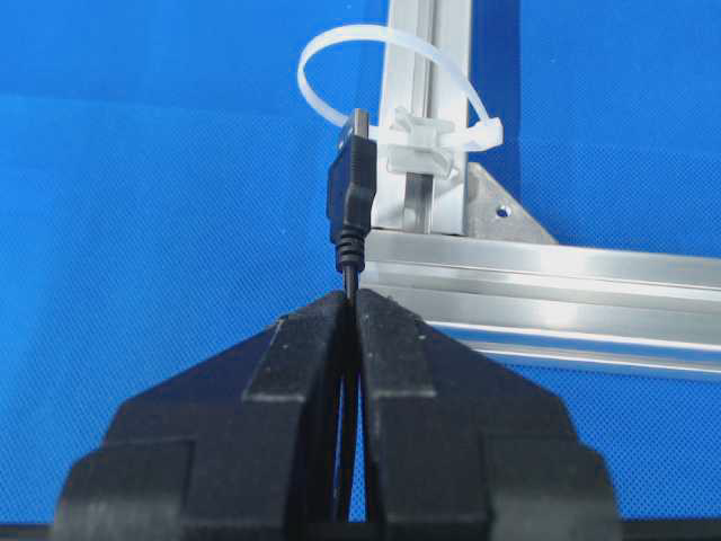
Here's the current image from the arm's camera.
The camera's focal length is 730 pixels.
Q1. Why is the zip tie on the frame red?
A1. The zip tie isn't red; it is a translucent white.

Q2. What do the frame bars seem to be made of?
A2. They seem to be made of a silvery metal, probably aluminium.

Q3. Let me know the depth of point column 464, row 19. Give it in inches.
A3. It's roughly 10.2 in from the lens.

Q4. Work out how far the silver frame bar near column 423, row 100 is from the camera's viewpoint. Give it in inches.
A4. The silver frame bar near column 423, row 100 sits about 9.5 in away.

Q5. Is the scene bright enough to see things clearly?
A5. Yes, the scene is well lit and the main objects are easy to make out.

